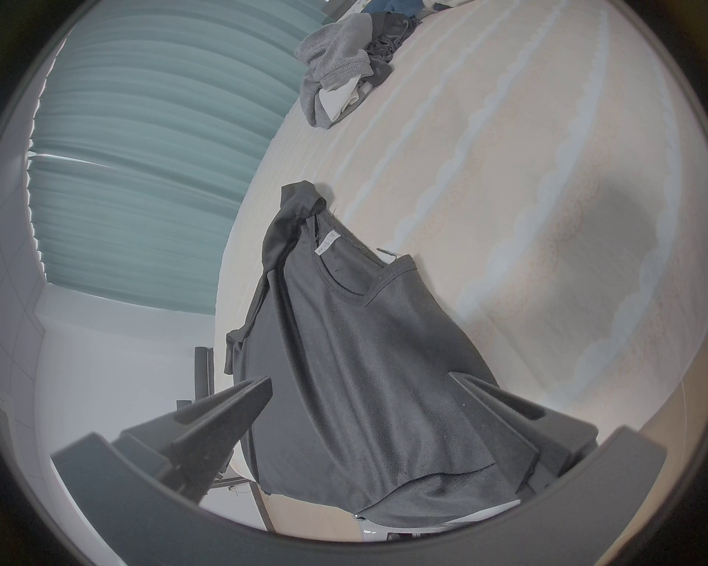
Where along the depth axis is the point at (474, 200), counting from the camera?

4.2 inches

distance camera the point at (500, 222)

3.7 inches

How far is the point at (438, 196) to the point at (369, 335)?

4.7 inches

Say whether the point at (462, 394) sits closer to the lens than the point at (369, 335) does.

yes

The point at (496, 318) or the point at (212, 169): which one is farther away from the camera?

the point at (212, 169)

